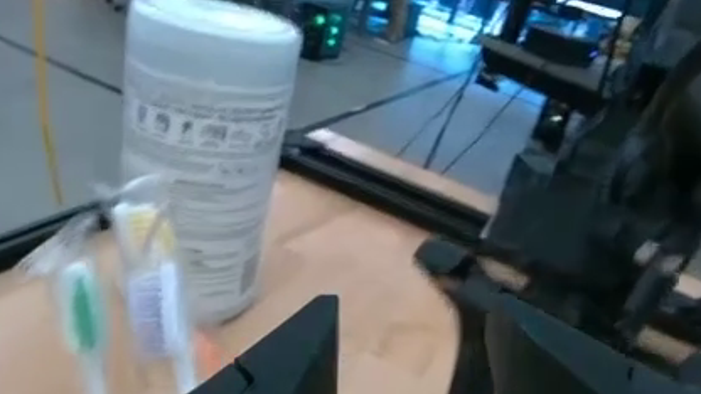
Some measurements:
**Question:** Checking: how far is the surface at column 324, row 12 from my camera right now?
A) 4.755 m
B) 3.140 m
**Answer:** A)

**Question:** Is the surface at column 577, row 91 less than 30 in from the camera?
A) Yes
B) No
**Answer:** B)

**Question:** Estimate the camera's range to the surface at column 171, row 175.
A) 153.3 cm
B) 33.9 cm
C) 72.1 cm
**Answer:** B)

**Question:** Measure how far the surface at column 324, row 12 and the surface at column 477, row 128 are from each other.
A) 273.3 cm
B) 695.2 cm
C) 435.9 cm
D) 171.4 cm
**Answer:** D)

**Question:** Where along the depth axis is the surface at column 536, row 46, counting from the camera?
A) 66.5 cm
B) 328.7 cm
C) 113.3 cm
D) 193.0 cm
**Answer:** C)

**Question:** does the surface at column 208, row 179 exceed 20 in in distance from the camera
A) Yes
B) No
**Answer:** B)

